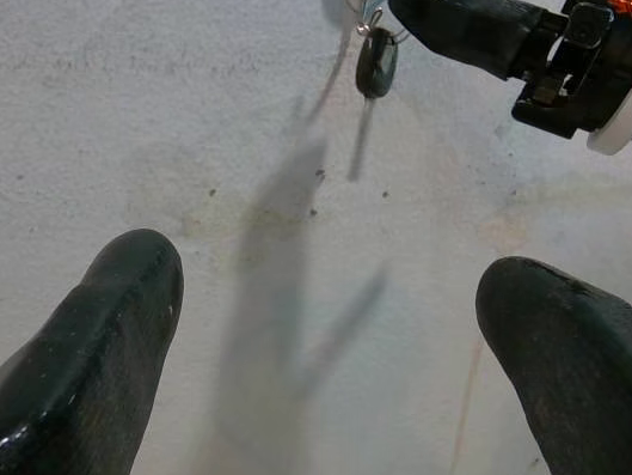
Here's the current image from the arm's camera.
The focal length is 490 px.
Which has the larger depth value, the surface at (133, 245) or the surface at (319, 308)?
The surface at (319, 308).
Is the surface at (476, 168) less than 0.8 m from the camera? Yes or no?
Yes.
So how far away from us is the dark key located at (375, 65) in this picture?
0.262 m.
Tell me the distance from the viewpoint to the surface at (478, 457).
0.506 m.
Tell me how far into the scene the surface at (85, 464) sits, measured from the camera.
0.059 m.
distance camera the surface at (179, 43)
0.233 m.
